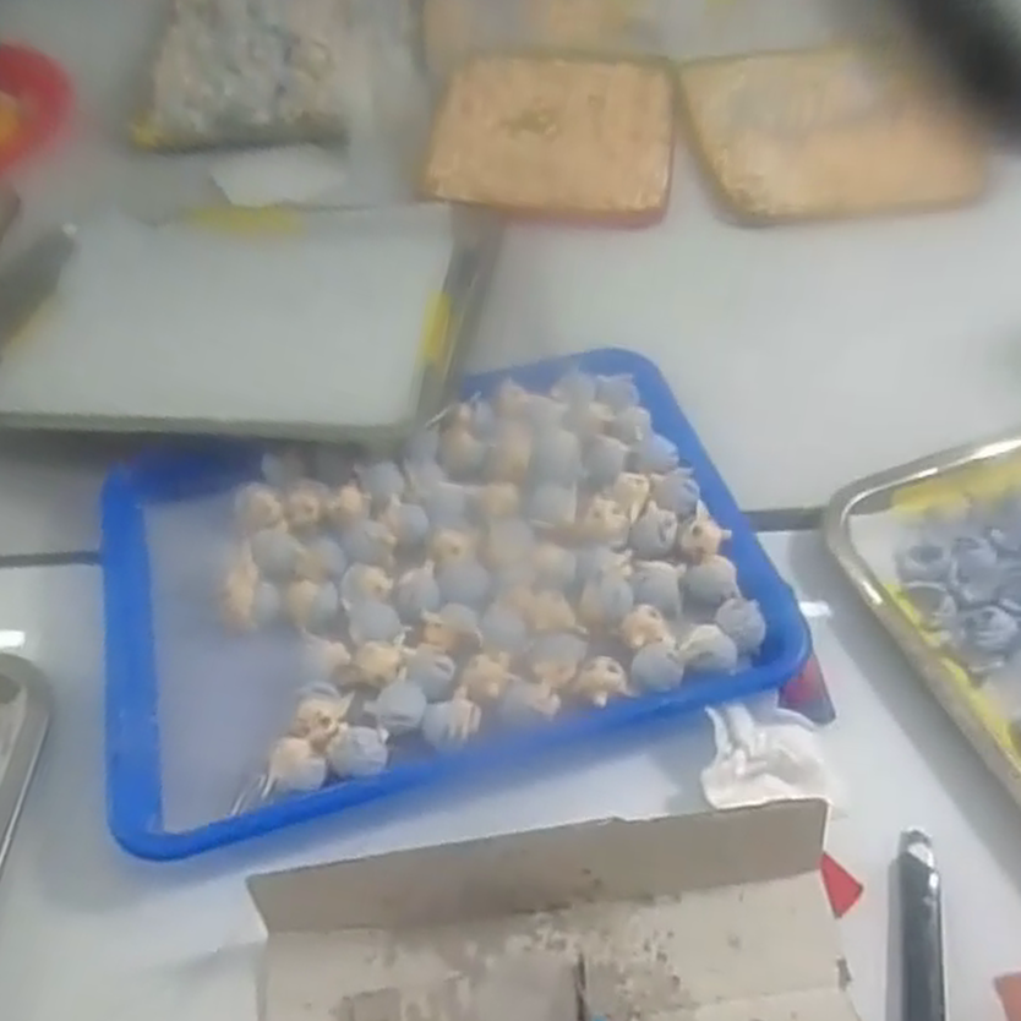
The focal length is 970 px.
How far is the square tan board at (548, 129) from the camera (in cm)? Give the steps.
Endpoints: (432, 126), (672, 146)
Real size: about 20.1 cm
Size in pixels = sqrt((672 - 432)^2 + (146 - 126)^2) = 241 px
Depth = focal length * real size / size in pixels = 970 * 20.1 / 241 = 80.9 cm
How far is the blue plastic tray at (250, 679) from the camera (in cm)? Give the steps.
Endpoints: (106, 791), (795, 593)
Real size: about 37.8 cm
Size in pixels = sqrt((795 - 106)^2 + (791 - 593)^2) = 717 px
Depth = focal length * real size / size in pixels = 970 * 37.8 / 717 = 51.1 cm
